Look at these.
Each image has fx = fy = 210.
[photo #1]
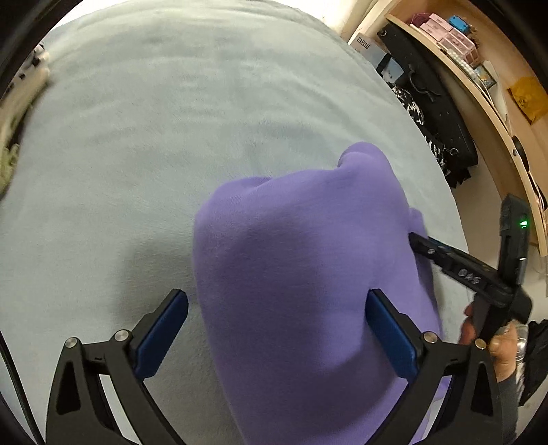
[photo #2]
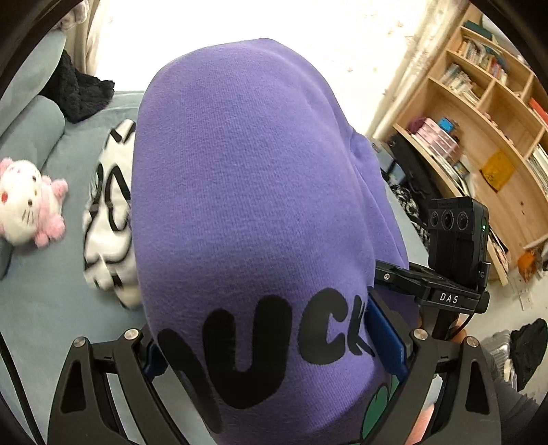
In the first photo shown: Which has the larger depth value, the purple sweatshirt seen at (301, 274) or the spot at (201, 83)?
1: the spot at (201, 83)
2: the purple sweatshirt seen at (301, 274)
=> 1: the spot at (201, 83)
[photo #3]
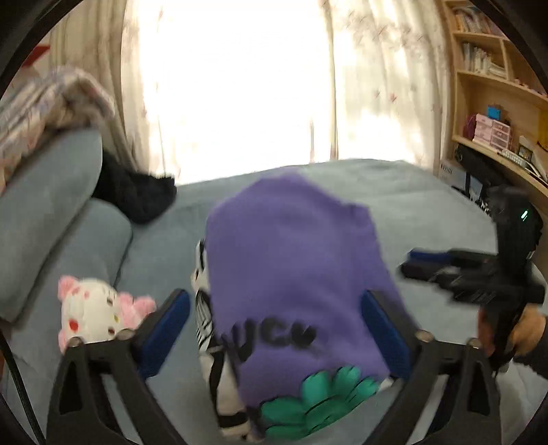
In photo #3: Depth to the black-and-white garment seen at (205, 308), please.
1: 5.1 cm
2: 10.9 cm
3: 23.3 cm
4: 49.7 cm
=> 3: 23.3 cm
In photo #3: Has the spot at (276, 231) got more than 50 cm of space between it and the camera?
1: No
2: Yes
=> 1: No
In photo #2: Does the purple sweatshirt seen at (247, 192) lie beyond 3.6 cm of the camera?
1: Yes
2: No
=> 1: Yes
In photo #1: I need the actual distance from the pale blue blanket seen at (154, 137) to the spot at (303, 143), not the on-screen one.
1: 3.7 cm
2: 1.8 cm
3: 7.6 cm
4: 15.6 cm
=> 4: 15.6 cm
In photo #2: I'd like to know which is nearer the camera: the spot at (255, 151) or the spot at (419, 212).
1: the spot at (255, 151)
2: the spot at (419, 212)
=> 1: the spot at (255, 151)
